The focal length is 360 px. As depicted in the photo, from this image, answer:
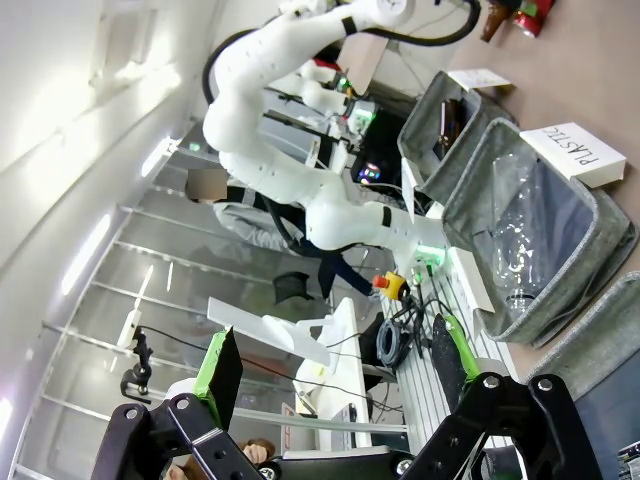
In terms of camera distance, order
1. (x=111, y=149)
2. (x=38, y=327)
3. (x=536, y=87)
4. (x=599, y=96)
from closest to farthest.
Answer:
(x=599, y=96)
(x=536, y=87)
(x=38, y=327)
(x=111, y=149)

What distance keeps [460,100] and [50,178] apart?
105.17 inches

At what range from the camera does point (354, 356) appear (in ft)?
3.53

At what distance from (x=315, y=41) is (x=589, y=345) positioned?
2.087 ft

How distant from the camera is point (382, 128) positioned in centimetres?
208.4

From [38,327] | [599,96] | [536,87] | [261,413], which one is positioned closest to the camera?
[599,96]

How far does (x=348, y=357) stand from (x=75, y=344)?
8.039ft

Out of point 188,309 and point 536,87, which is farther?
point 188,309

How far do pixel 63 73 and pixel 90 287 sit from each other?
182.5 centimetres

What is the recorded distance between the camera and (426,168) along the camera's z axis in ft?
2.69

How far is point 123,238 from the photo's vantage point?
3341 millimetres

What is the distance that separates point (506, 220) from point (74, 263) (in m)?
3.28

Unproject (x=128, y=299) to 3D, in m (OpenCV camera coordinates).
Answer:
(-1.737, 0.466, 2.871)

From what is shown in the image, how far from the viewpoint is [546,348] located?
42.4 cm

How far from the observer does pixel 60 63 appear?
1765 mm

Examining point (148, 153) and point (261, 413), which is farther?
point (148, 153)

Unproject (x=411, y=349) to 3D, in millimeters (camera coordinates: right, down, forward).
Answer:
(250, 296, 999)

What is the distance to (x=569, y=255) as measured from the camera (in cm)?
41.0

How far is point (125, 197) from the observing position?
350.6cm

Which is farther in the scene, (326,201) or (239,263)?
(239,263)

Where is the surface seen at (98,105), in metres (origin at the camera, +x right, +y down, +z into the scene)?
(-1.891, -1.181, 2.460)

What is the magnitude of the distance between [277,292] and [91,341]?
1.73m

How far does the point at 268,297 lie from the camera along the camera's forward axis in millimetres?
3666
